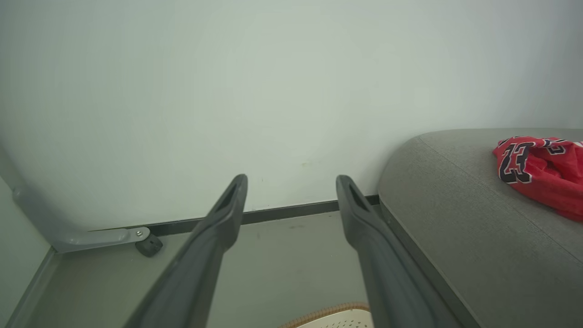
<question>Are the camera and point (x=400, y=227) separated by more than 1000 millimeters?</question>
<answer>no</answer>
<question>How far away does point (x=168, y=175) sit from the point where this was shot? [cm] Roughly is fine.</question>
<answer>approx. 54 centimeters</answer>
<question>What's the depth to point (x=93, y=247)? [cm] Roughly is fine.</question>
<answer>approx. 53 centimeters</answer>
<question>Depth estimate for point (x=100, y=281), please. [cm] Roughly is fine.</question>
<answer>approx. 52 centimeters</answer>
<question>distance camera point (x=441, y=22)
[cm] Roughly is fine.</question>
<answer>approx. 48 centimeters</answer>
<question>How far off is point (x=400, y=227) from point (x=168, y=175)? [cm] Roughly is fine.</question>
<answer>approx. 63 centimeters</answer>
